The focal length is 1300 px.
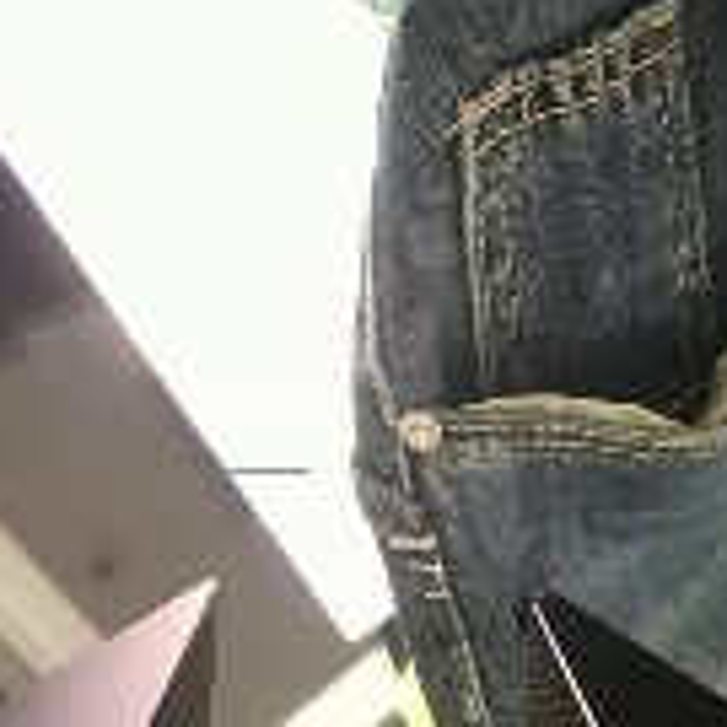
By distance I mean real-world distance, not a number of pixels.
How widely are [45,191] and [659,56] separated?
0.11 metres

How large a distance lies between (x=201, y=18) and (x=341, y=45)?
0.03m

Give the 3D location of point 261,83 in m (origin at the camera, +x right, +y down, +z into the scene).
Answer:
(-0.017, -0.045, 0.210)

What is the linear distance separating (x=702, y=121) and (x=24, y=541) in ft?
0.48

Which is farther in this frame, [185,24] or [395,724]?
[395,724]

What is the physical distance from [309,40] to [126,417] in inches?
2.76

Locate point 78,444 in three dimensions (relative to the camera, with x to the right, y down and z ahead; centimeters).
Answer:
(-4.8, 1.4, 21.8)

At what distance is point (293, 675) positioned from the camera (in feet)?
0.85

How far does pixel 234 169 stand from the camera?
21.3cm

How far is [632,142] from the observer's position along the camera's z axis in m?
0.24

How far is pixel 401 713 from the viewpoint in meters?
0.28

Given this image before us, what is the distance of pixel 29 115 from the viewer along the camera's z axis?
19.3 cm

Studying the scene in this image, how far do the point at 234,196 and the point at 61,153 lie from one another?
3.0 centimetres

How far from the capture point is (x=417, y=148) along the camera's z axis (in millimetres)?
217

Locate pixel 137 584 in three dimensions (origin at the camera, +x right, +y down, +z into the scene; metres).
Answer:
(-0.041, 0.040, 0.234)

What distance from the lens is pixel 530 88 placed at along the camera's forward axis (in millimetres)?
223

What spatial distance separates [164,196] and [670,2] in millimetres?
98

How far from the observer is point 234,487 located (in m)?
0.23

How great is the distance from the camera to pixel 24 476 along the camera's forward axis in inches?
8.50
